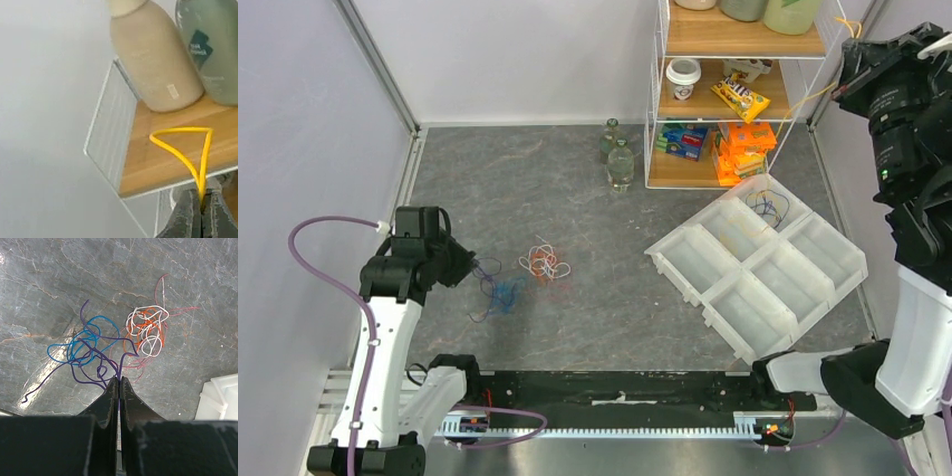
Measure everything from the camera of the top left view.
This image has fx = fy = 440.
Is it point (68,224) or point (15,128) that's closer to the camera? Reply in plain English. Point (15,128) is nearer the lens.
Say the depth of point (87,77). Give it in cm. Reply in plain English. That's 72.7 cm.
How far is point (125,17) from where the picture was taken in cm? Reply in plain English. It's about 51.2 cm away.
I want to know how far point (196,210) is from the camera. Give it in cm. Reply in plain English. 12.6 cm from the camera.
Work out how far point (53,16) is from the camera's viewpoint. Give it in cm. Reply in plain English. Approximately 67.6 cm.
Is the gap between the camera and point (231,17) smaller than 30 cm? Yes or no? No
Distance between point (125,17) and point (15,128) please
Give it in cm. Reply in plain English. I get 37.1 cm.
